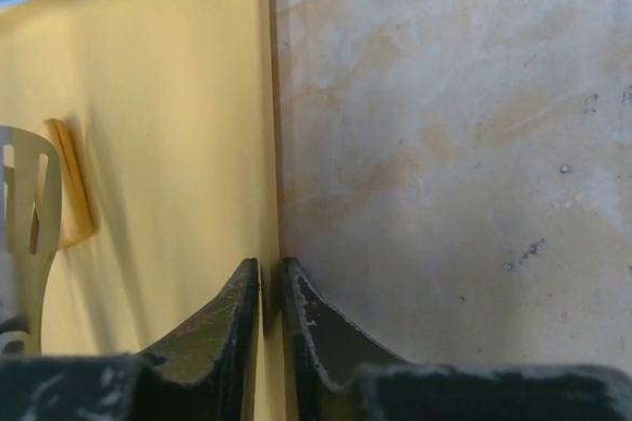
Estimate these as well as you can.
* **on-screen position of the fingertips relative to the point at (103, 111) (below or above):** below
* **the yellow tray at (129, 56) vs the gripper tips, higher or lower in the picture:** higher
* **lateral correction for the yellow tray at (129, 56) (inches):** 2 to the left
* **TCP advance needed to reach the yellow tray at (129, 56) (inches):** 3
